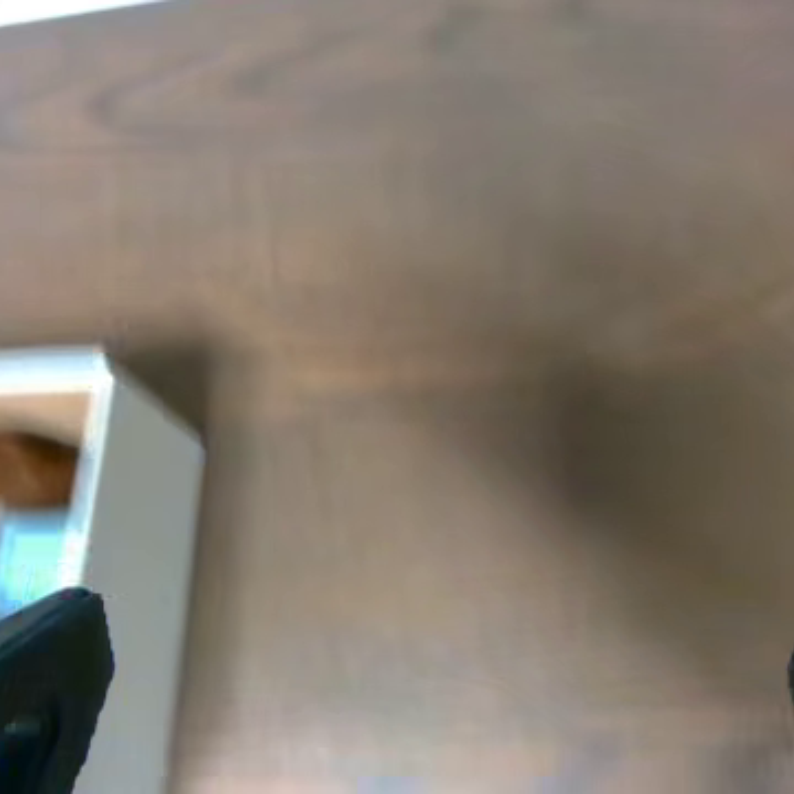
> What side-to-side motion aligns the claw with the box at pixel (155, 576)?
124 mm left
> Guess how far the box at pixel (155, 576) is from the lens.
310 mm
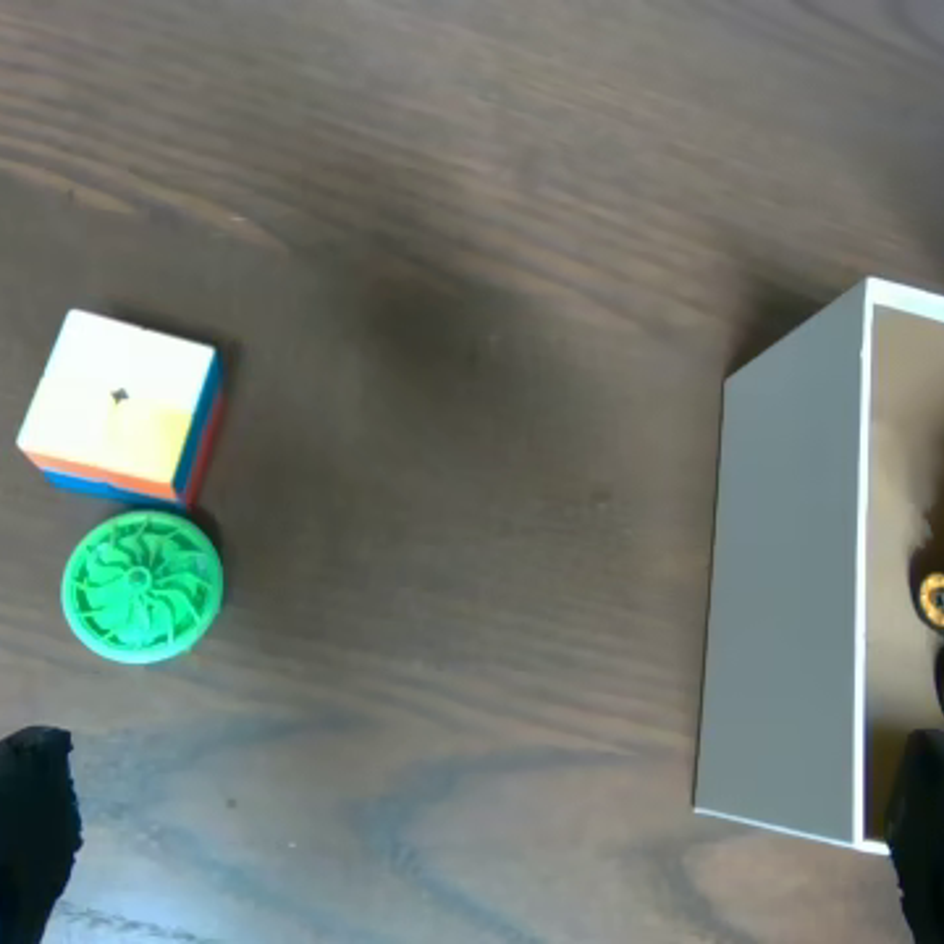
> What side-to-side motion aligns the claw with the colour cube?
112 mm left
> Guess how far the green disc is from the lens.
284 mm
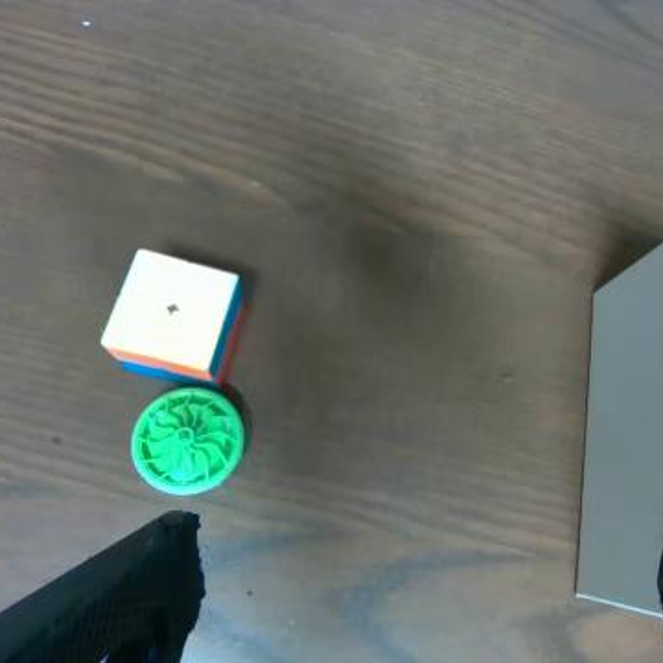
> What side-to-side motion aligns the claw with the green disc?
112 mm left
> Guess how far the green disc is from the lens.
287 mm
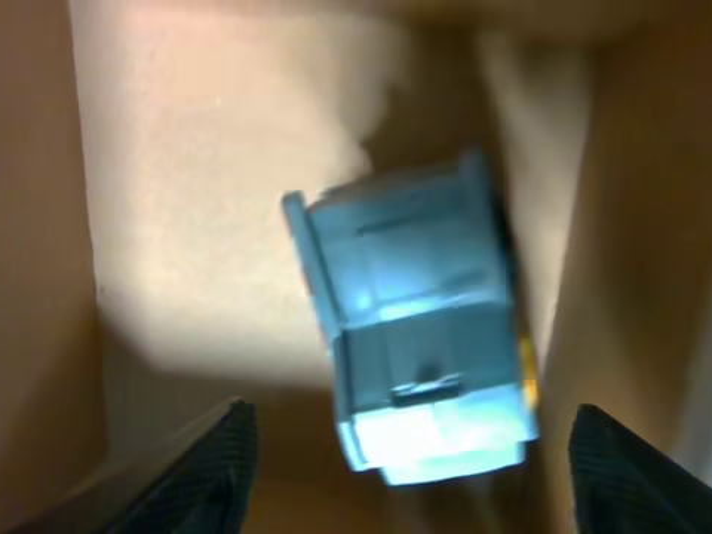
> Guess how far the truck is from the lens.
118 mm
